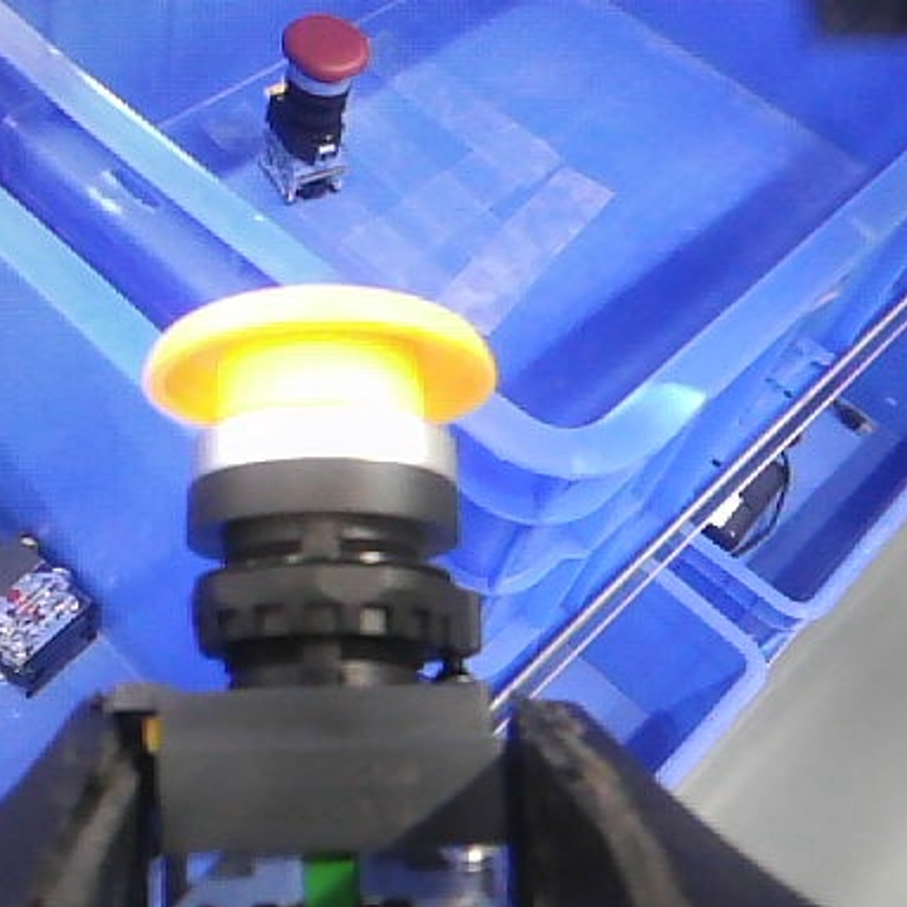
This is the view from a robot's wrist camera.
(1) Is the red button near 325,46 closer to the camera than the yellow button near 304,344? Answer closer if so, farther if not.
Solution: farther
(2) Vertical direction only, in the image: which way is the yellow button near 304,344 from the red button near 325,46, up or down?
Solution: down
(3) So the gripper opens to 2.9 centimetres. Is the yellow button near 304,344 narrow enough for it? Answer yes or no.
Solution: Yes
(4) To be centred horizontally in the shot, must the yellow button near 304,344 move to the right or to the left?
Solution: right
